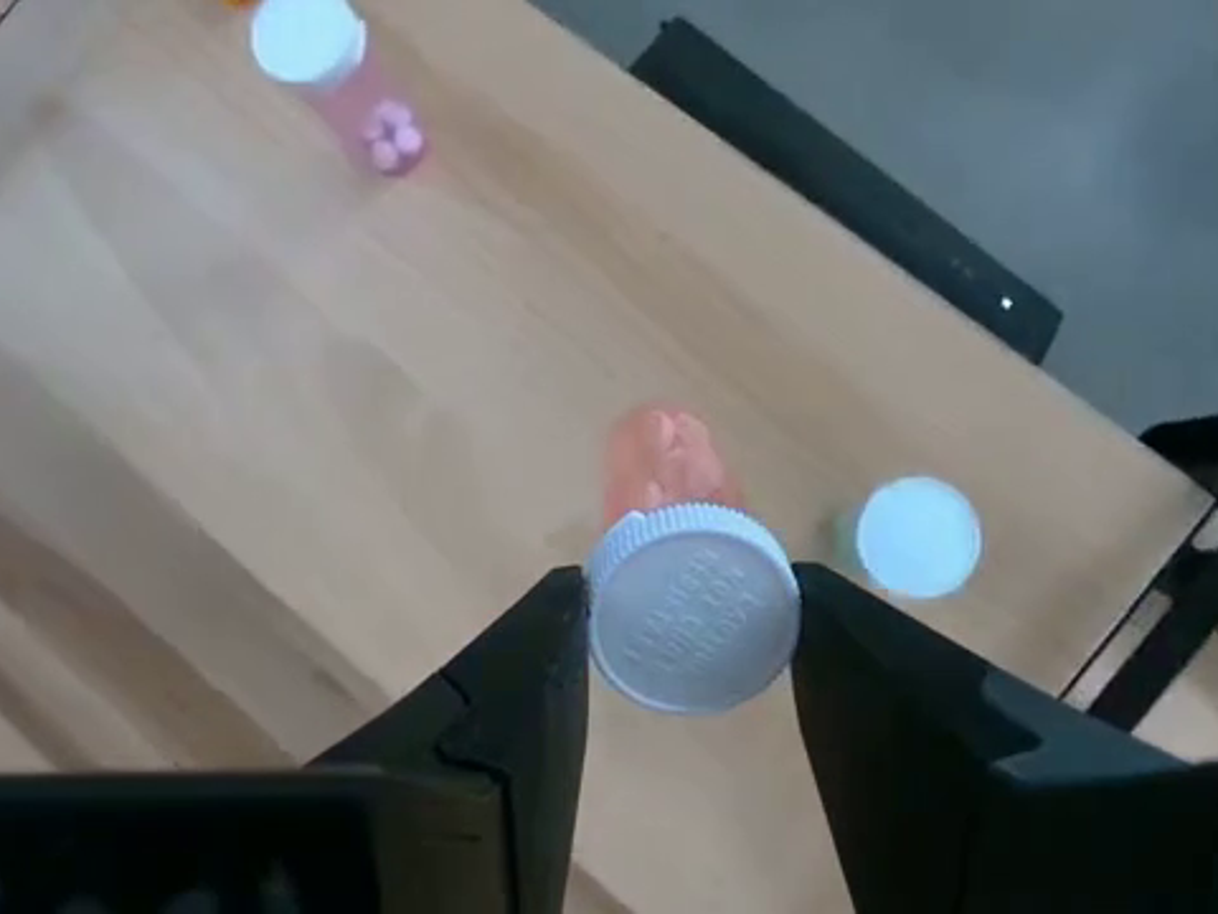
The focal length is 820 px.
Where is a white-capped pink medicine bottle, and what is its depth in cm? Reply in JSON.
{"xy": [308, 36], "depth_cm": 19.9}
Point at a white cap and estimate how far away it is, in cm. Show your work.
Location: (691, 580)
Opposite edges: (692, 503), (692, 712)
Span in the image = 712 − 503 = 209 px
Actual span ≈ 2.6 cm
Distance from the camera = focal length × actual span ÷ span in the image = 820 × 2.6 ÷ 209 = 10.2 cm
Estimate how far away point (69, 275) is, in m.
0.267
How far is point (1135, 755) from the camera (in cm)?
6.0
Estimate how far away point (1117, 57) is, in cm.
119.4
